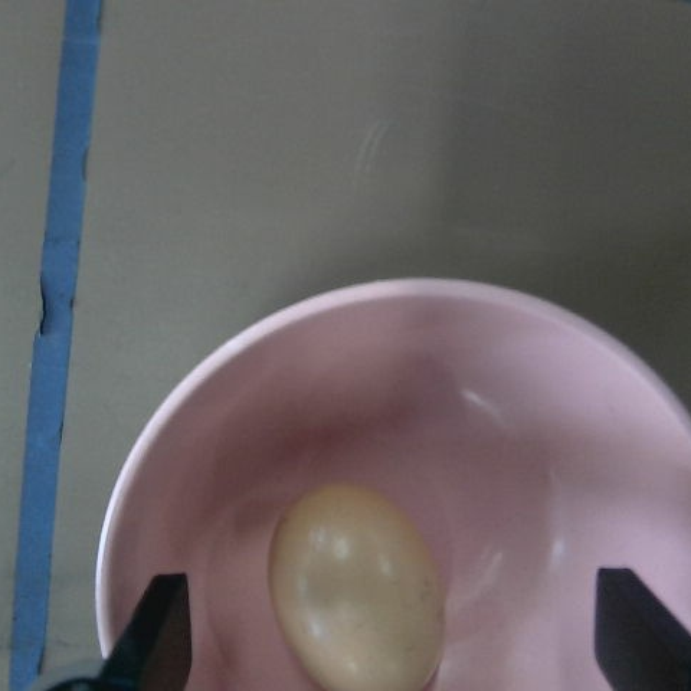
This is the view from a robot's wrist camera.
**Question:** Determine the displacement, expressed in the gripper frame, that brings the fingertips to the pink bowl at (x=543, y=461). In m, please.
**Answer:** right 0.044 m; up 0.024 m; forward 0.024 m

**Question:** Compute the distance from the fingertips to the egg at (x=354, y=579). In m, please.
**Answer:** 0.009 m

